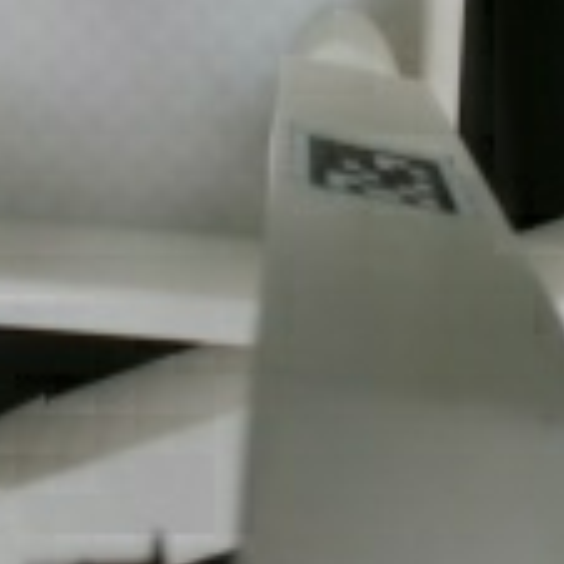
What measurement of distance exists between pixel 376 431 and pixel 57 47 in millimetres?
159

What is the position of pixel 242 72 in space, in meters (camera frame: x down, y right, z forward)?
(-0.031, -0.010, 0.202)

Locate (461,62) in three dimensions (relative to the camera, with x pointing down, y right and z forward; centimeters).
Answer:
(-3.2, 4.7, 20.1)

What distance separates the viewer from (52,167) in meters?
0.211

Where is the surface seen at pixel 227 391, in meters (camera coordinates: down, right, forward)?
(0.015, -0.014, 0.197)

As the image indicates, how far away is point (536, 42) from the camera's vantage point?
0.199 m

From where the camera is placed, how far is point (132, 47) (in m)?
0.203

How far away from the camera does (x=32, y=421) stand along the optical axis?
220 millimetres

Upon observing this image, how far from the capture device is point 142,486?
19.7cm

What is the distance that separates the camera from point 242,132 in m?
0.205

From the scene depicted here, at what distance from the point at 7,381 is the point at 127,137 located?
0.056 metres

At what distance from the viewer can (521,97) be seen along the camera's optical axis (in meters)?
0.202

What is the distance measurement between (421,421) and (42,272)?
0.474 feet

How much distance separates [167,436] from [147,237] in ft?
0.104

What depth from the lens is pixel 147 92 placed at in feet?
0.673

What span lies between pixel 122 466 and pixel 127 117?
5.1cm

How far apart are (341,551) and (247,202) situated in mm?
143

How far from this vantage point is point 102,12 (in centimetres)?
20.2
